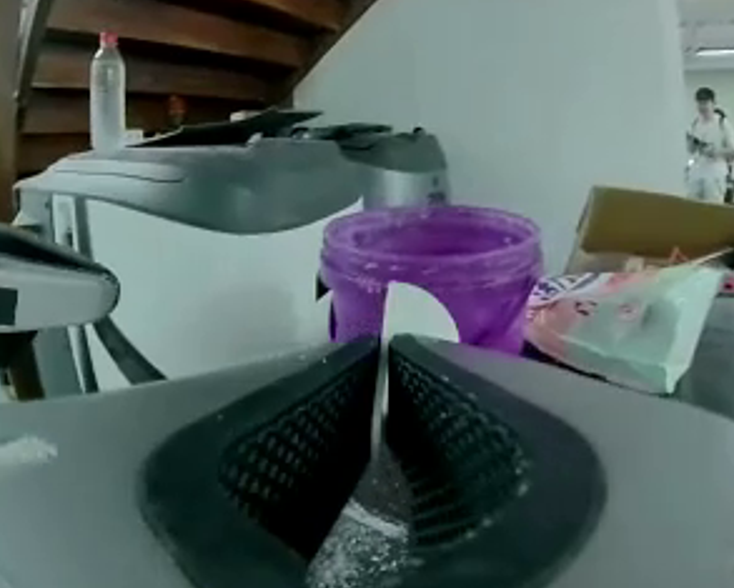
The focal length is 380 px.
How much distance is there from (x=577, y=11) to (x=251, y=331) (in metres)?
1.474

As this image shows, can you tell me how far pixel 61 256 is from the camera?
0.193m

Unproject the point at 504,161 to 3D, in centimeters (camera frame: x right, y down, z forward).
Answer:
(55.5, -50.4, 138.7)

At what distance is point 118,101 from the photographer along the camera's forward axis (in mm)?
584

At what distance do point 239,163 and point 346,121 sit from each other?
1288mm

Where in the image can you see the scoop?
(414, 316)

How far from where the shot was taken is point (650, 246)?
0.852 meters

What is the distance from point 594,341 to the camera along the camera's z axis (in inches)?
12.66

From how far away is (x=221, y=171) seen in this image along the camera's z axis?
47.4 cm

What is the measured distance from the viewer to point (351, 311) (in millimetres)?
255

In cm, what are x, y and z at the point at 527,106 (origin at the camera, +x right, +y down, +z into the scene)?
(62.5, -68.7, 124.6)

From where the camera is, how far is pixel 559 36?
3.496ft

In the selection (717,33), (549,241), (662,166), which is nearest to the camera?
(662,166)

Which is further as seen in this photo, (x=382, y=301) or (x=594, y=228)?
(x=594, y=228)

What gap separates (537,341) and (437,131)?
50.96 inches

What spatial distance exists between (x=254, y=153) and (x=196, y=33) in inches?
42.45

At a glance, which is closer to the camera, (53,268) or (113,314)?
(53,268)

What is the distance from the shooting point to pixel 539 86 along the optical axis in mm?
1189
